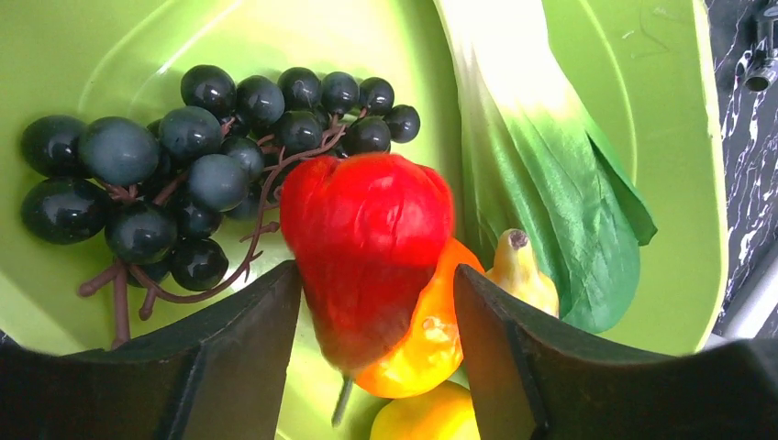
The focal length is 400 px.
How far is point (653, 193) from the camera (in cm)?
25.8
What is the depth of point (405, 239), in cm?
11.7
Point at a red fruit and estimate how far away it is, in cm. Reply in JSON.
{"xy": [365, 203], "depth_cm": 11.4}
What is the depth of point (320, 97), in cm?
16.6
